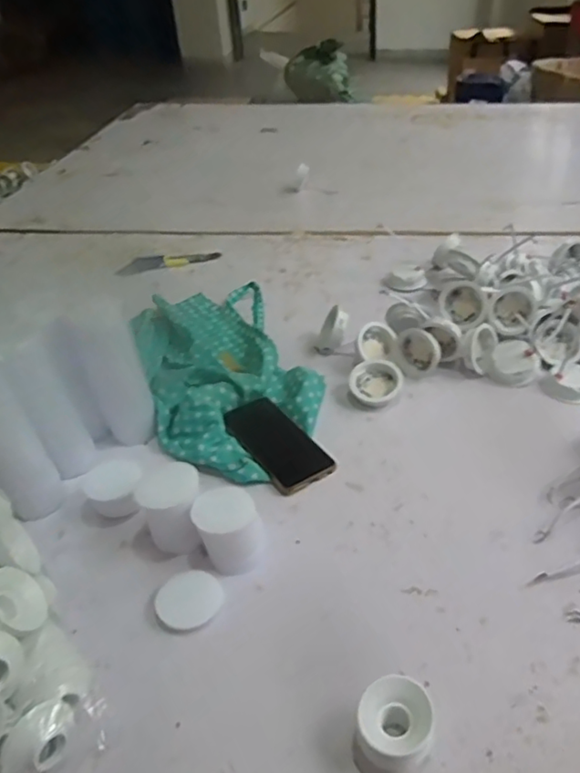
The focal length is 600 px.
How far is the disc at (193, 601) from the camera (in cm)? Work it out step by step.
Opposite edges: (152, 601), (225, 601)
True size ≈ 6.9 cm
Size in pixels = 225 - 152 = 73 px
Distance = focal length * true size / size in pixels = 600 * 6.9 / 73 = 56.7 cm
